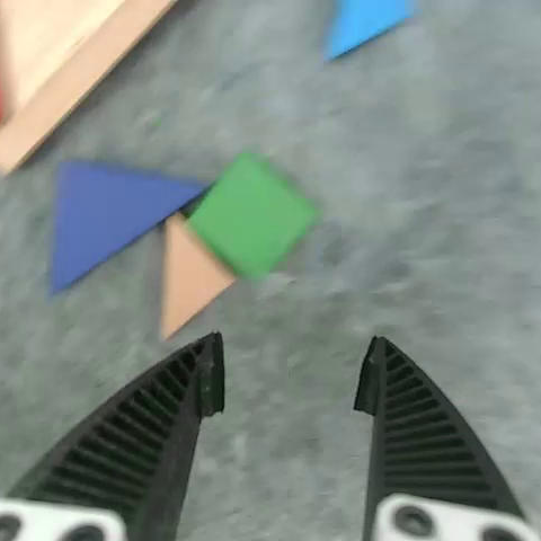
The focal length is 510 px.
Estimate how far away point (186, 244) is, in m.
0.186
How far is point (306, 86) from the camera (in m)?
0.189
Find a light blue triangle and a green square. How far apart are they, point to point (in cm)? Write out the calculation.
Light blue triangle: pixel (365, 23), depth ≈ 18.1 cm
Green square: pixel (251, 215), depth ≈ 18.9 cm
Gap in the image plane ≈ 7.8 cm
Depth gap = 18.9 − 18.1 = 0.8 cm
Straight-line distance = √(gap in the image plane² + depth gap²) = √(7.8² + 0.8²) = 7.8 cm
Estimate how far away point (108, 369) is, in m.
0.202
